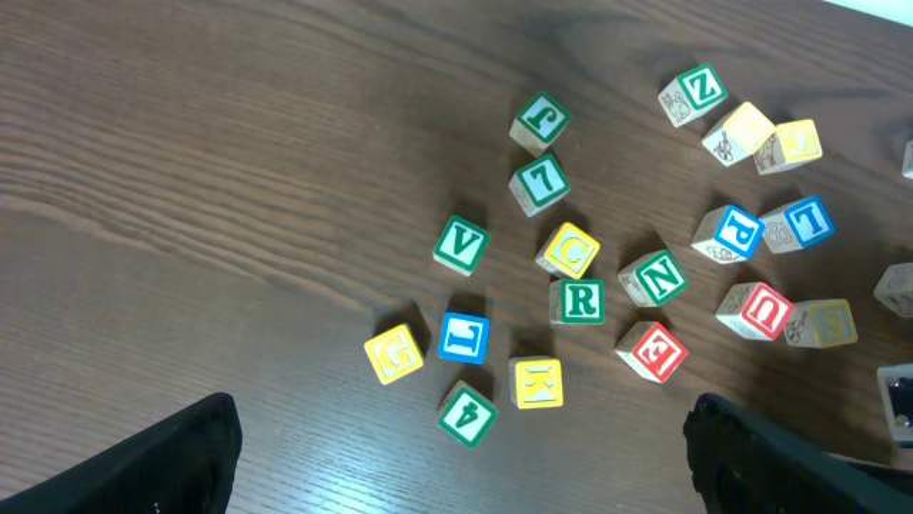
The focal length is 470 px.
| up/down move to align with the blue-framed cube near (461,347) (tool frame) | 11 cm down |
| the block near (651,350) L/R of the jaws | Right |
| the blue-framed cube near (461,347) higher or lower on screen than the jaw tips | Higher |
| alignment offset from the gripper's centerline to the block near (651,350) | 13 cm right, 12 cm down |
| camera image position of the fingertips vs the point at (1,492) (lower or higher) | Higher |
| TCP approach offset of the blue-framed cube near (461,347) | 18 cm |
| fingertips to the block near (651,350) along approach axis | 18 cm |
